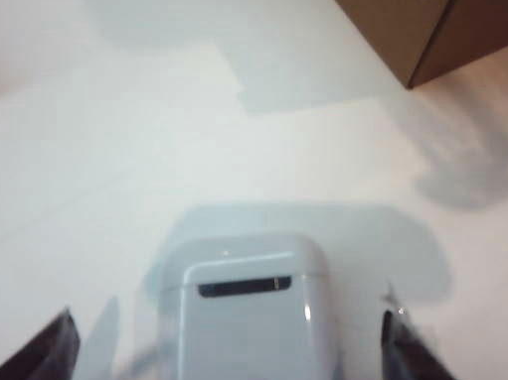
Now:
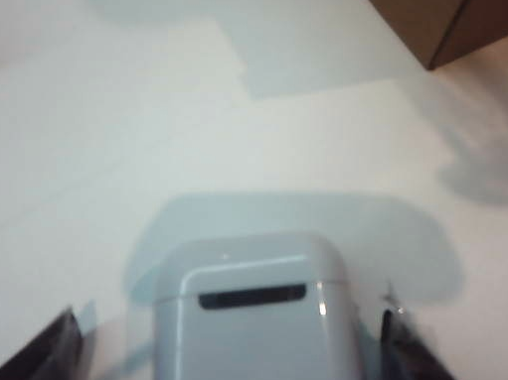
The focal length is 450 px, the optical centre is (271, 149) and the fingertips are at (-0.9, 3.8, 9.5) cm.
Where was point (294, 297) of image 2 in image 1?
[281, 287]
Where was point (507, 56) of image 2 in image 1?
[480, 76]
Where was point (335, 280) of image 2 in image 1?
[318, 273]
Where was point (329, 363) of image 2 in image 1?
[310, 344]
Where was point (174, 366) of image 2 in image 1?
[178, 348]
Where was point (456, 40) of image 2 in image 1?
[431, 64]
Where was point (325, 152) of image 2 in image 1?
[314, 163]
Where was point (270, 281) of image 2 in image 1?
[261, 273]
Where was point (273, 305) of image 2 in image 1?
[263, 294]
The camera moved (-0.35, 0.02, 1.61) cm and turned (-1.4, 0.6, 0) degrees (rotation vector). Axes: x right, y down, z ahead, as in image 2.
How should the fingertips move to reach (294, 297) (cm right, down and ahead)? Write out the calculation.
Same point in image 1: (281, 287)
Lens distortion: small
With the camera's turn undone = (281, 287) rotated by (1.4, -0.6, 0) degrees = (276, 275)
Parallax in y = 275 - 297 = -22 px
Pixels from centre = 275 - 149 = 126 px
Depth = (focal length * move down - pixels from centre * move ahead) / parallax = (450 * 0.02 - 126 * 1.61) / (-22) = (9 - 202.86) / (-22) = -193.86 / (-22) = 8.8 cm
Right of the camera = (x - centre x) * depth / focal length = (294 - 271) * 8.8 / 450 = 0.4 cm
Down from the camera = (y - centre y) * depth / focal length = (297 - 149) * 8.8 / 450 = 2.9 cm
From the fingertips = (right, down, depth) - fingertips = (0.4, 2.9, 8.8) - (-0.9, 3.8, 9.5) = (1.3, -0.9, -0.7) cm
Would closing now pinch that exact spot? maybe
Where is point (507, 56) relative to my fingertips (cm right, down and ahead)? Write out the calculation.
Same point in image 1: (480, 76)
Lens distortion: small
With the camera's turn undone = (480, 76) rotated by (1.4, -0.6, 0) degrees = (475, 65)
Parallax in x = 475 - 507 = -32 px
Pixels from centre = 475 - 271 = 204 px
Depth = (focal length * move right - pixels from centre * move ahead) / parallax = (450 * (-0.35) - 204 * 1.61) / (-32) = (-157.5 - 328.44) / (-32) = -485.94 / (-32) = 15.2 cm
Right of the camera = (x - centre x) * depth / focal length = (507 - 271) * 15.2 / 450 = 8.0 cm
Down from the camera = (y - centre y) * depth / focal length = (56 - 149) * 15.2 / 450 = -3.1 cm
From the fingertips = (right, down, depth) - fingertips = (8.0, -3.1, 15.2) - (-0.9, 3.8, 9.5) = (8.9, -6.9, 5.7) cm
Would closing now pinch that exact spot? no
